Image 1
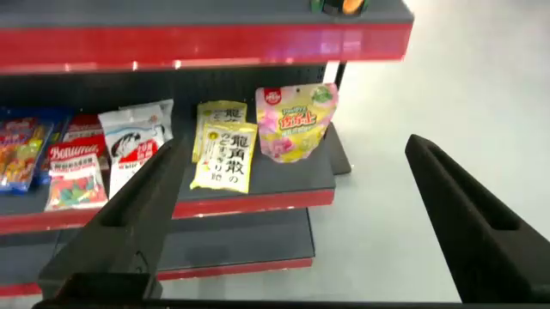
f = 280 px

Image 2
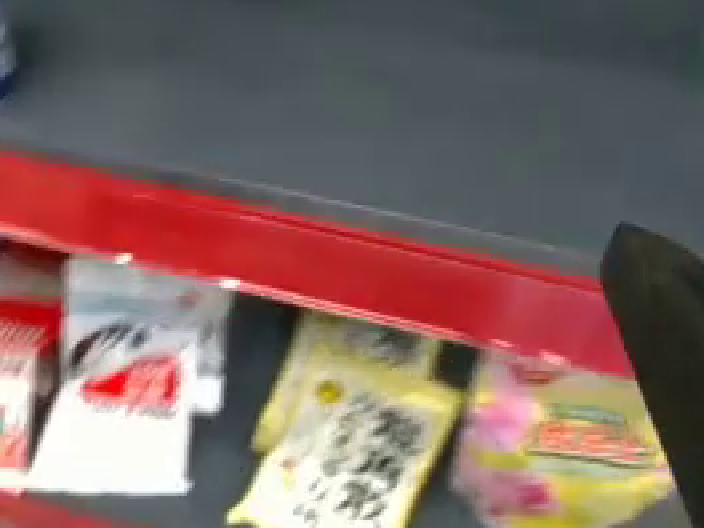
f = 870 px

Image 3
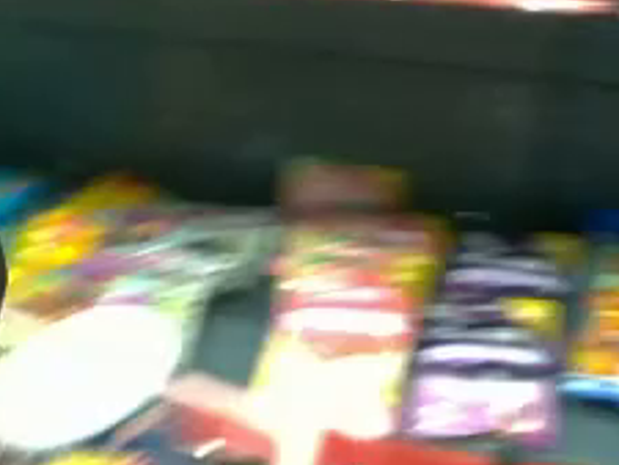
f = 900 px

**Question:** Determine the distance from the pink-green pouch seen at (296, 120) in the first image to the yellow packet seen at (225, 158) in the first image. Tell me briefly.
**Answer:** Around 18.9 cm, point to point.

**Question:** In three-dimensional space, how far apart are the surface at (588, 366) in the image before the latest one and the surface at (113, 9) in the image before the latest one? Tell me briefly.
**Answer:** Straight line: 29.9 cm.

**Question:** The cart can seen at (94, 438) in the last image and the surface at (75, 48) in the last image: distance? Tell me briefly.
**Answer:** They're about 60.9 cm apart.

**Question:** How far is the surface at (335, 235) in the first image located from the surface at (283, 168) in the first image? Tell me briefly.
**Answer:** That's roughly 58.0 cm.

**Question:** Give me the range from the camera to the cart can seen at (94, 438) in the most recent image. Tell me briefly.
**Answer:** Roughly 34.8 cm from the viewpoint.

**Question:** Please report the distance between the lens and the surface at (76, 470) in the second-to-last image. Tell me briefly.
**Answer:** Somewhere near 70.6 cm.

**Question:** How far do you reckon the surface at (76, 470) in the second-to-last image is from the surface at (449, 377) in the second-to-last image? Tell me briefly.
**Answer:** 33.6 cm

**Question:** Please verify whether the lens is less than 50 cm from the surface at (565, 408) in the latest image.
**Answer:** Nope.

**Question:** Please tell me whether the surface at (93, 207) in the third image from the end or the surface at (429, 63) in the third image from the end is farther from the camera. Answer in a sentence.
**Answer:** The surface at (429, 63) in the third image from the end is the more distant one.

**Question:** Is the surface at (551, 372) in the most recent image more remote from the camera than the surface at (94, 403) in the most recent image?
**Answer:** Yep.

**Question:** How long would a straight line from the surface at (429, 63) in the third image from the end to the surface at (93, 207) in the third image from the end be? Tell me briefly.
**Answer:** ~186.8 cm

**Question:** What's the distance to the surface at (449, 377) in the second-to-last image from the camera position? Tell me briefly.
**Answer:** I'd estimate 80.5 cm.

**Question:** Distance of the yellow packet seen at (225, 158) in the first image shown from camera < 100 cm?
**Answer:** Yep.

